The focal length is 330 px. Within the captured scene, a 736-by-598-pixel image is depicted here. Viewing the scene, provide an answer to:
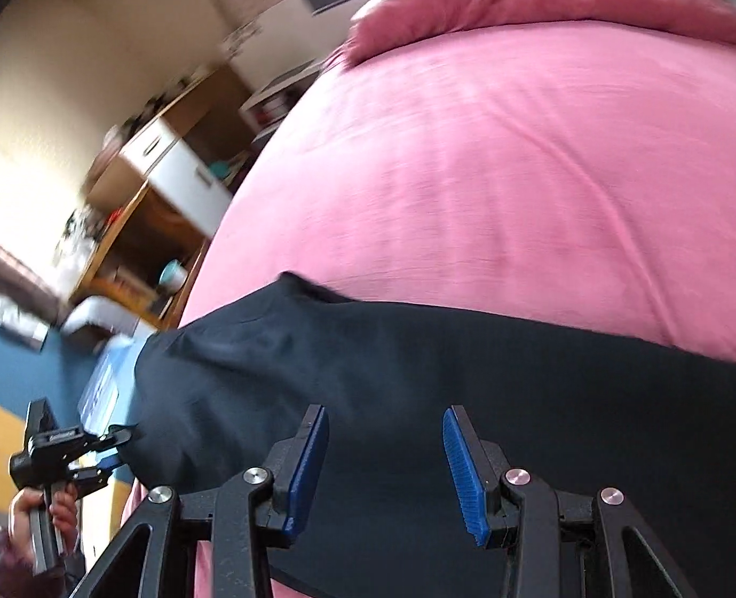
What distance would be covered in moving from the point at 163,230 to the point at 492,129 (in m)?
1.33

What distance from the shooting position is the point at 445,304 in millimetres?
238

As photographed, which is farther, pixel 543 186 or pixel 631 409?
pixel 543 186

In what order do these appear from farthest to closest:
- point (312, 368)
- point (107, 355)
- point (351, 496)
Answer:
1. point (107, 355)
2. point (312, 368)
3. point (351, 496)

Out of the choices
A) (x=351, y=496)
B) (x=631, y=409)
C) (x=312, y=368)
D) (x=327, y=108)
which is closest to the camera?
(x=631, y=409)

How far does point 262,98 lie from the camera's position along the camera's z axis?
140.6 centimetres

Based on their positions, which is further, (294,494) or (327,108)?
(327,108)

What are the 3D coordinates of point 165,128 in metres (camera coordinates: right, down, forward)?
(-0.929, -0.797, 1.151)

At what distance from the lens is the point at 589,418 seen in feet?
0.48

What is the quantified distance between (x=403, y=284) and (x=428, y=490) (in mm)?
157

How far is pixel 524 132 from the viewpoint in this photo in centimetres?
30.7

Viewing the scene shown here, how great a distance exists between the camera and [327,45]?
130.7 cm

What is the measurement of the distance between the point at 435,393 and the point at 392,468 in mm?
53

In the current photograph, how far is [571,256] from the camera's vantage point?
21.1cm

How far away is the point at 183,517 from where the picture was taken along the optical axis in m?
0.06

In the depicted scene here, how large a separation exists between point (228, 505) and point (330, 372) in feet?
0.56

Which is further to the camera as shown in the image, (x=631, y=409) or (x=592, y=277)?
(x=592, y=277)

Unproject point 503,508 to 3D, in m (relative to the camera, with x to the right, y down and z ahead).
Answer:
(0.033, 0.051, 0.064)

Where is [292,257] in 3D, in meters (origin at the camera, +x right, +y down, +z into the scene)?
(-0.083, -0.047, 0.355)

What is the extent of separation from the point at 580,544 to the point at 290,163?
0.58m

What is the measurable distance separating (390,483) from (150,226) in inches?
57.88

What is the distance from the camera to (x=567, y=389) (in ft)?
0.52

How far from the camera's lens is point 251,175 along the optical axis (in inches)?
23.18
